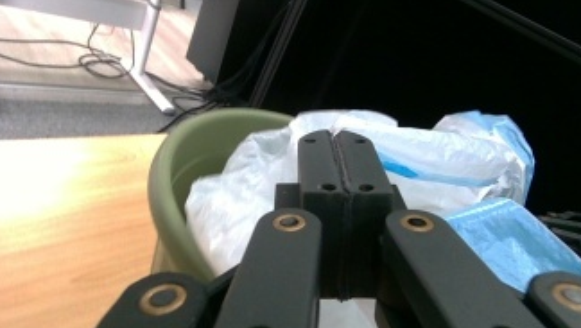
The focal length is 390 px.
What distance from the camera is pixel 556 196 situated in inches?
42.39

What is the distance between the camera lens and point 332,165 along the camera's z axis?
0.331 ft

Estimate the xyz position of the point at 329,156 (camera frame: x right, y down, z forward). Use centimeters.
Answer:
(1.1, -0.2, 10.6)

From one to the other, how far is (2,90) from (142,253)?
155.4cm

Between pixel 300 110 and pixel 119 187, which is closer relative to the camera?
pixel 119 187

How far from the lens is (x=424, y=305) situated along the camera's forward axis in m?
0.059

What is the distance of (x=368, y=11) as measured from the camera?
4.853 ft

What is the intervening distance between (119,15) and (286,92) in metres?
0.866

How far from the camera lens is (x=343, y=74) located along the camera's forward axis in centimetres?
160.1

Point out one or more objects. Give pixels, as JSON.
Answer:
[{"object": "bag", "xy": [431, 164]}]

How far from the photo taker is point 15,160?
430mm

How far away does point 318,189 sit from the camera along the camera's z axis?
89mm

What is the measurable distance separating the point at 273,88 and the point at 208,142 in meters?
1.497

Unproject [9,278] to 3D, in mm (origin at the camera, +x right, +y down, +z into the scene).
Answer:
(-227, 93, 321)

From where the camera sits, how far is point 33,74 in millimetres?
1735

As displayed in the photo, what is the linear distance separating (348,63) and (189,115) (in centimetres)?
86.3

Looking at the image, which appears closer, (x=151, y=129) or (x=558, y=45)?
(x=558, y=45)

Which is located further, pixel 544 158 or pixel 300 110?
pixel 300 110
